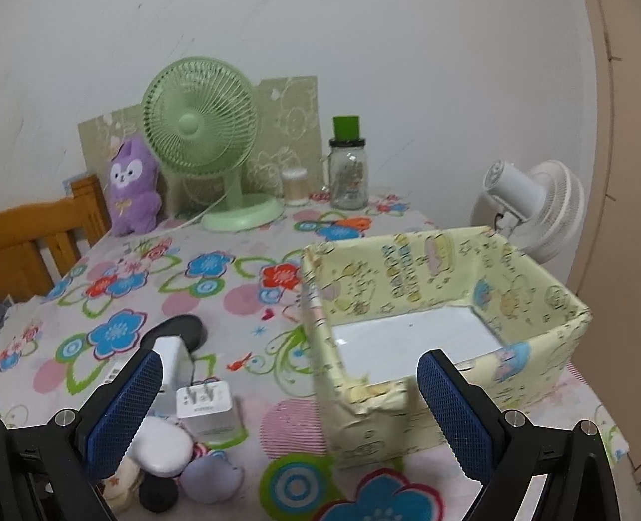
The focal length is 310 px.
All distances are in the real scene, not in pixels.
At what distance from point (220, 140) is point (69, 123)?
1.628 feet

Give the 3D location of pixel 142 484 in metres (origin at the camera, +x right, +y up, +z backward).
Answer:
(-0.125, -0.165, -0.150)

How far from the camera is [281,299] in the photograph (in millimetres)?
362

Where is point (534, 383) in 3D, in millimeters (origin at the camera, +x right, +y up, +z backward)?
(153, -84, -165)

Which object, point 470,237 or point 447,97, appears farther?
point 447,97

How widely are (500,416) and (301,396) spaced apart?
19.8cm

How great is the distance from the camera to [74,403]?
0.208 meters

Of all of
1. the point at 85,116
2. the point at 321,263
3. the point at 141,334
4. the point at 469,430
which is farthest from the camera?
the point at 85,116

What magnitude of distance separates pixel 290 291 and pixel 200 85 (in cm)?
34.3

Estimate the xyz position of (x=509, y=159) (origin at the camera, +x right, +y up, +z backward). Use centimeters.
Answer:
(57.4, 30.0, -76.2)

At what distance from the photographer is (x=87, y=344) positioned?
28.7 cm

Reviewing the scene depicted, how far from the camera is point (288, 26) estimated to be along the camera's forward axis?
0.534m

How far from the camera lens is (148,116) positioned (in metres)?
0.425

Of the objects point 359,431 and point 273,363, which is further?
point 273,363

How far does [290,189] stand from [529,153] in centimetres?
75.8

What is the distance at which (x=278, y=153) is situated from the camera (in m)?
0.677

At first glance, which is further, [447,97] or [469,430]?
[447,97]

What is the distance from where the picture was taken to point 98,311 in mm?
344

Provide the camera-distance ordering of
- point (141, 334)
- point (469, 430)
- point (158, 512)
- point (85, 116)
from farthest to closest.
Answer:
point (85, 116), point (141, 334), point (158, 512), point (469, 430)

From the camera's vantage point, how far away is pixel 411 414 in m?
0.143

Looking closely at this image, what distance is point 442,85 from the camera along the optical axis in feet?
2.113

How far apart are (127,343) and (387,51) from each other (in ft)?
2.505

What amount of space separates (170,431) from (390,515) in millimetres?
169
